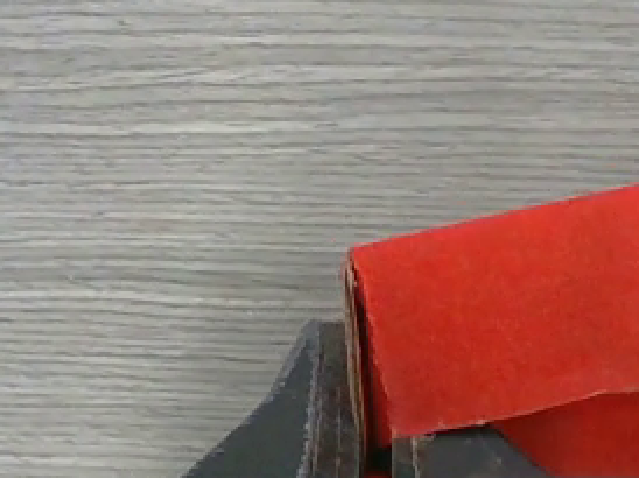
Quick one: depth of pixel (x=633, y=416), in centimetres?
16.4 cm
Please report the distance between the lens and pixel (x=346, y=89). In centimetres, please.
19.6 cm
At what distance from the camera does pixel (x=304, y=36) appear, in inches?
7.9 in
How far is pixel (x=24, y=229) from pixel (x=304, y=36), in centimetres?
7.2 cm
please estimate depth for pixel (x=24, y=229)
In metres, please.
0.195 m
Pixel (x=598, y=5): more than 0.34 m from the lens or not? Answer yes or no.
no
